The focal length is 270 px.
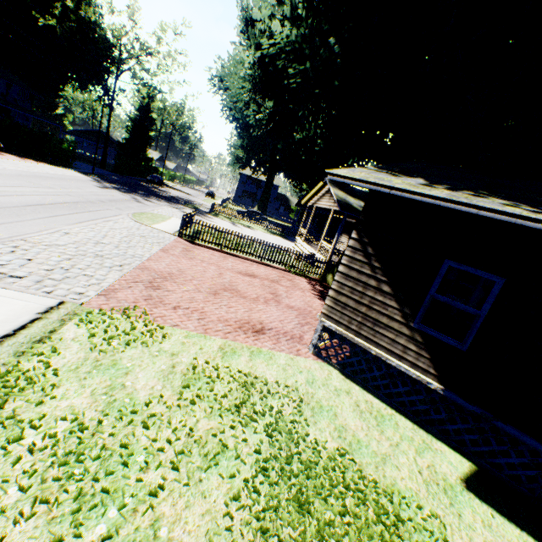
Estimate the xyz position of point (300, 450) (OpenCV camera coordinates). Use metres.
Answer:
(0.46, 2.80, 4.24)

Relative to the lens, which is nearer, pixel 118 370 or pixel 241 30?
pixel 118 370

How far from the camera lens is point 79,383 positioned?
4180 mm

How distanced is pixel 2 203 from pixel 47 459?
12.7 m

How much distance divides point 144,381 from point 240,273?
816cm

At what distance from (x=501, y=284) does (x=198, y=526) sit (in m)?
6.11

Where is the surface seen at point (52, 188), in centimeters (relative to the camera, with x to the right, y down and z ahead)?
(-1378, -522, 1712)

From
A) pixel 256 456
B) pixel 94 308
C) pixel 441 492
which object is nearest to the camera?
pixel 256 456

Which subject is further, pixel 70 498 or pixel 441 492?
pixel 441 492

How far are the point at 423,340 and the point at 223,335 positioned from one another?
4.62 m

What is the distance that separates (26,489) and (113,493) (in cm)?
81

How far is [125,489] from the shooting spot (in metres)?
3.06

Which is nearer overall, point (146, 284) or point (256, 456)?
point (256, 456)

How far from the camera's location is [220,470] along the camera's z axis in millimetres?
3617

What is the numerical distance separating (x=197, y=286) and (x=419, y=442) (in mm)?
7412

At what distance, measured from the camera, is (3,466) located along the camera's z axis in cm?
290

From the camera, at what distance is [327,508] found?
3553mm

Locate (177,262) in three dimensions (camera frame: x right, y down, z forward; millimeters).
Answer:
(-3852, -331, 11156)

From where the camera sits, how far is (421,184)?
5.54 m

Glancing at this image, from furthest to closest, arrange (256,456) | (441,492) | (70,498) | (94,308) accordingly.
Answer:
(94,308) → (441,492) → (256,456) → (70,498)

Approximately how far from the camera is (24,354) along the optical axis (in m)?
4.32

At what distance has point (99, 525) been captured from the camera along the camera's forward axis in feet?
8.67

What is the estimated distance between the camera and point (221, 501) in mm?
3266
